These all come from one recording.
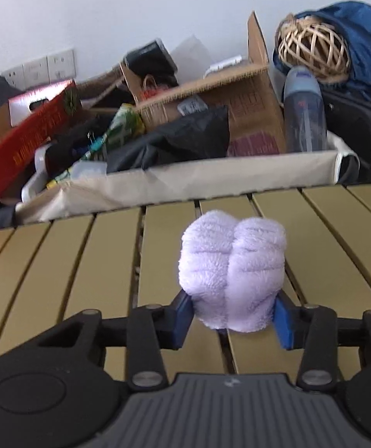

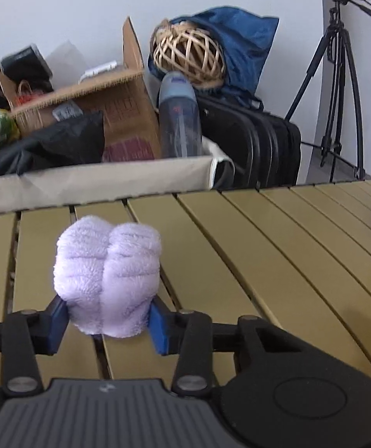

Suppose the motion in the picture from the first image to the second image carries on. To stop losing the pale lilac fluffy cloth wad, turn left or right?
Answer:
Left
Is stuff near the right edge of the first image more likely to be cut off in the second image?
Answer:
No
